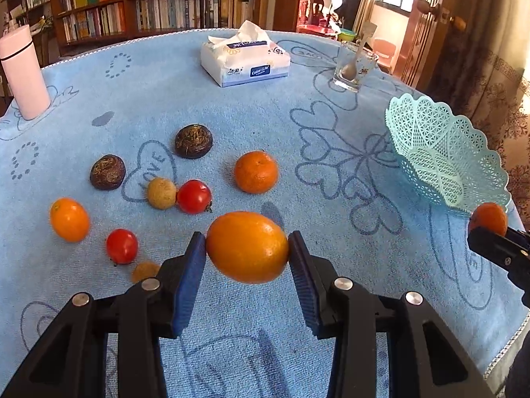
Suppose the length of the smaller orange at (256, 168) minus the length of the tissue pack came out above zero. Must something have gone wrong?
yes
If fog creeps into the image from the top edge, which of the tissue pack or the smaller orange at (256, 168) is swallowed first?
the tissue pack
If a claw at its widest opening fit the smaller orange at (256, 168) with no room to spare, could it pick up the tissue pack?
no
If a function returns true when its first argument is nearer the camera, does `check(the tissue pack, the smaller orange at (256, 168))` return true?
no
In a depth map coloured red for near and blue for far, would the tissue pack be redder than the smaller orange at (256, 168)?
no
